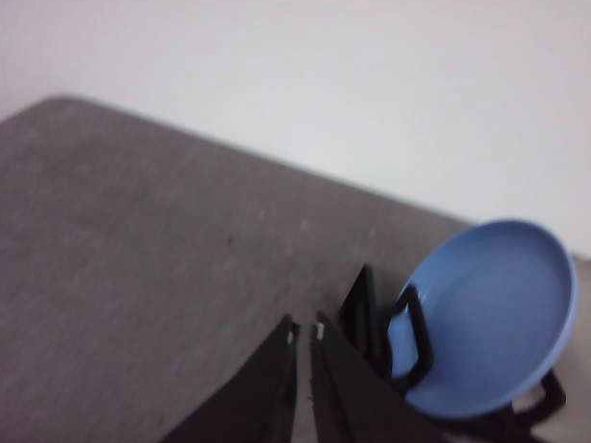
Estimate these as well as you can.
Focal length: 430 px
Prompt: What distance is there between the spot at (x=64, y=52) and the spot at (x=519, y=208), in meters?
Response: My estimate is 0.834 meters.

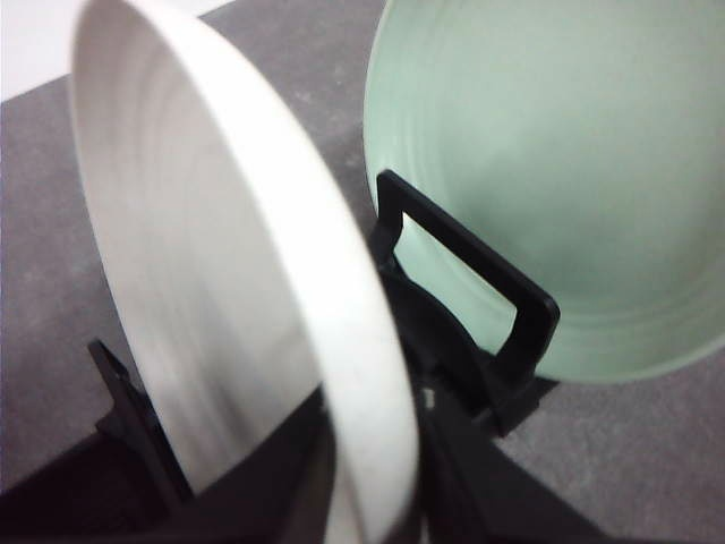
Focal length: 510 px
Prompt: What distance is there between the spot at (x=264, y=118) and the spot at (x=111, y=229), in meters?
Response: My estimate is 0.174 meters.

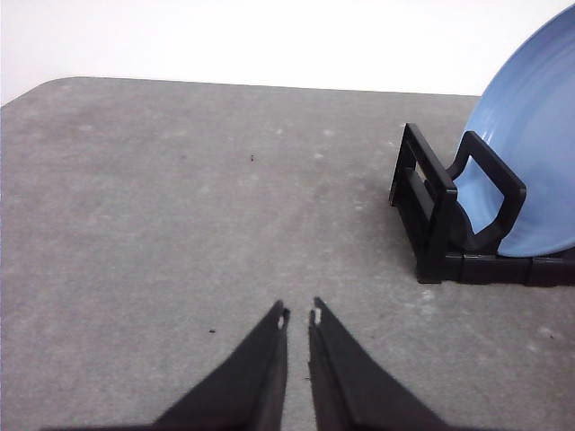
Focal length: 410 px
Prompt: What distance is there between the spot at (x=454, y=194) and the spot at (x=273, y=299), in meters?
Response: My estimate is 0.139 meters.

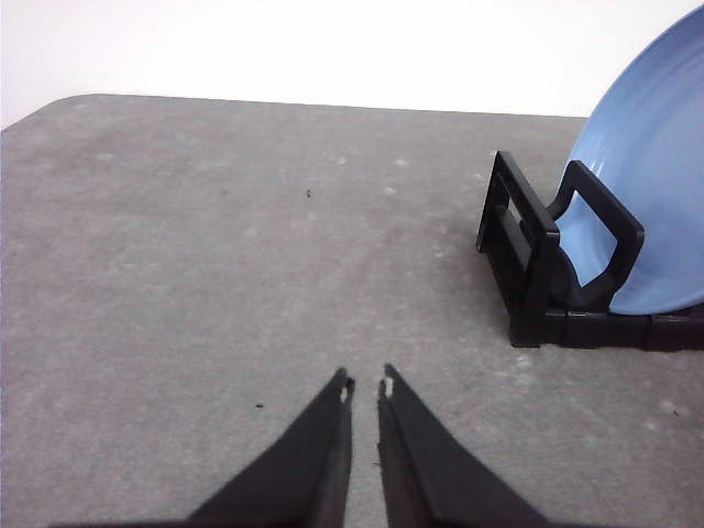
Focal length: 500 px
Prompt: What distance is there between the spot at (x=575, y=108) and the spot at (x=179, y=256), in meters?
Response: My estimate is 0.591 meters.

